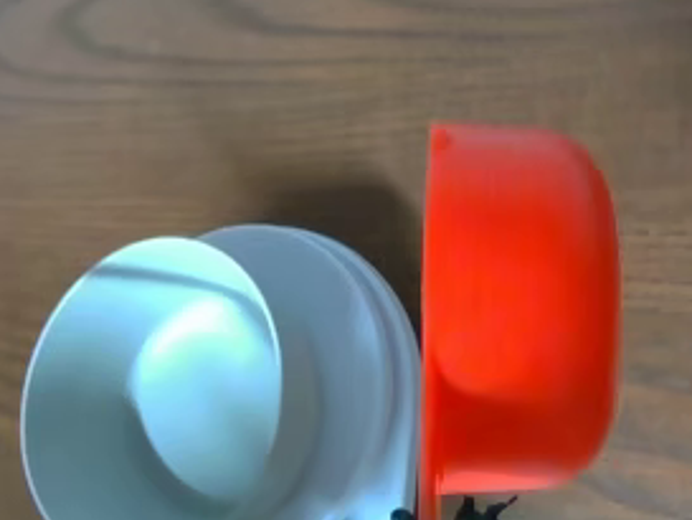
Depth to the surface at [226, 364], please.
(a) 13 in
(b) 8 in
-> (a) 13 in
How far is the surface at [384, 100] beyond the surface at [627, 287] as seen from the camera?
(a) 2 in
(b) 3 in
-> (b) 3 in
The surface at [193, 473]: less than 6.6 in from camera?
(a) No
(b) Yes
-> (a) No
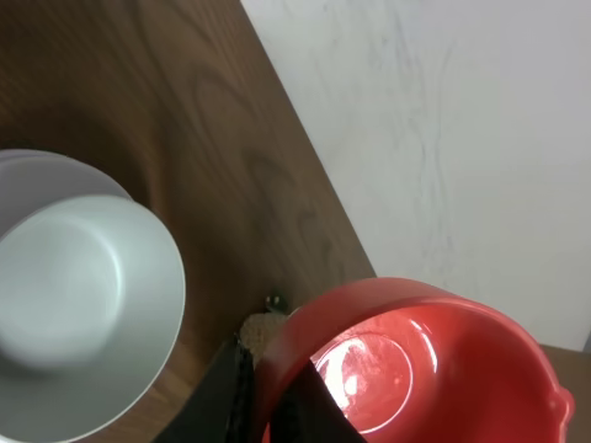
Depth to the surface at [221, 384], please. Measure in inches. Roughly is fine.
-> 3 in
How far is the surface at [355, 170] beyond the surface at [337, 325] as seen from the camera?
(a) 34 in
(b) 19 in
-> (b) 19 in
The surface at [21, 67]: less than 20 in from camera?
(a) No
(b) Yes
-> (b) Yes
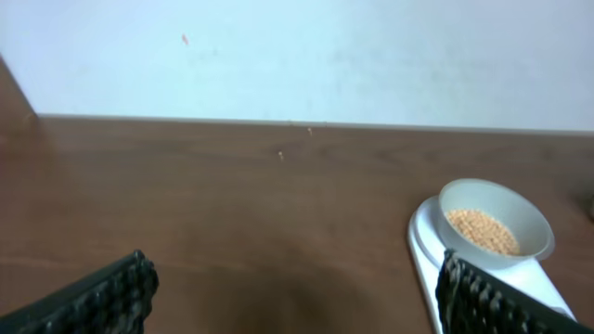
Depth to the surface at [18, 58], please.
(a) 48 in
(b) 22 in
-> (b) 22 in
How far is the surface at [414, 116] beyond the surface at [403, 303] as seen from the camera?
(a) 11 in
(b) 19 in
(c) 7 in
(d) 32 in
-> (a) 11 in
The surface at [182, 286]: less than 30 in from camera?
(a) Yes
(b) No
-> (a) Yes
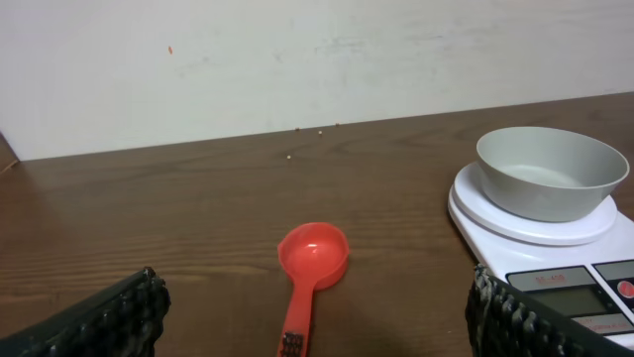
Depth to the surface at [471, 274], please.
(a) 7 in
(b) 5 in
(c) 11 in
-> (c) 11 in
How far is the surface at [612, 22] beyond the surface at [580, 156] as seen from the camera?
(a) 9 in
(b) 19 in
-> (a) 9 in
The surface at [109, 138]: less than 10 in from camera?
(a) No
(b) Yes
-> (a) No
